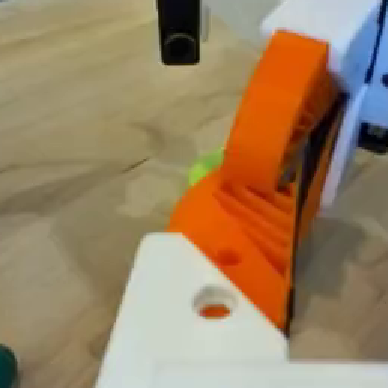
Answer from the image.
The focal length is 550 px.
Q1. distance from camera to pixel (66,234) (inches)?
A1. 15.2 inches from the camera.

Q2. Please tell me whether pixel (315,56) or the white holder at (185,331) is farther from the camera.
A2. Pixel (315,56), by depth.

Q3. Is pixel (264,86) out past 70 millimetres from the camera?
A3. Yes

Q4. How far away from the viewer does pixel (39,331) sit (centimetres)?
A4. 32.9 centimetres, roughly.

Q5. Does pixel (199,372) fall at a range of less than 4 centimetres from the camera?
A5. No

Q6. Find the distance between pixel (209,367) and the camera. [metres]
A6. It's roughly 0.093 metres from the lens.

